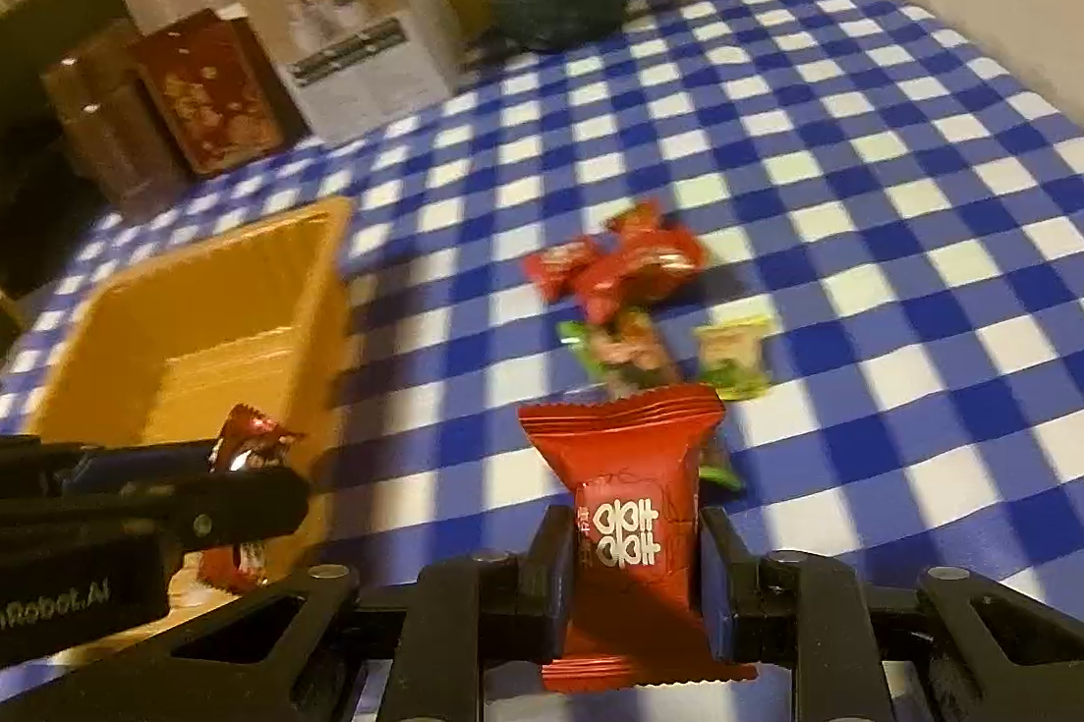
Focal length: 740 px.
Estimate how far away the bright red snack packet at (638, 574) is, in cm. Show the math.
Real size ≈ 5.6 cm
Edge pixels: (623, 400), (649, 683)
Size in pixels = √((649 - 623)² + (683 - 400)²) = 284 px
Distance from the camera = focal length × real size / size in pixels = 740 × 5.6 / 284 = 14.6 cm
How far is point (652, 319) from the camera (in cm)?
35.4
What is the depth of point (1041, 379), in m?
0.27
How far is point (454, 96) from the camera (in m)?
0.61
